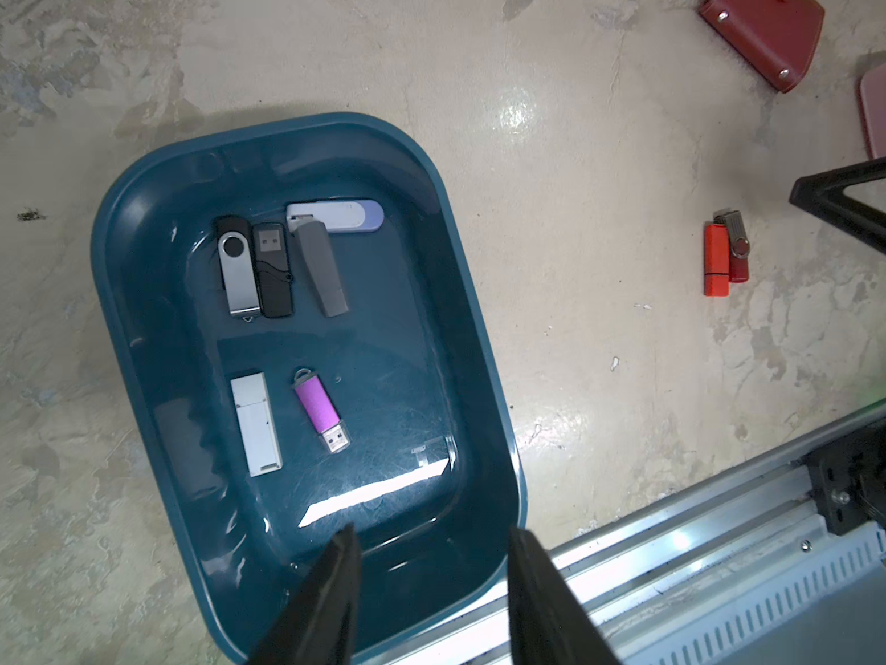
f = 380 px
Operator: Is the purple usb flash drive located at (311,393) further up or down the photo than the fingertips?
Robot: Up
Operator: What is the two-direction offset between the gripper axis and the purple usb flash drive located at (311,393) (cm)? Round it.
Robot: Left 8cm, then down 5cm
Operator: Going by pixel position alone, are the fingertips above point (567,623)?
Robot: Yes
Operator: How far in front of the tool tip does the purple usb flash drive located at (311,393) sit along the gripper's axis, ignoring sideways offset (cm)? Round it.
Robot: 13cm
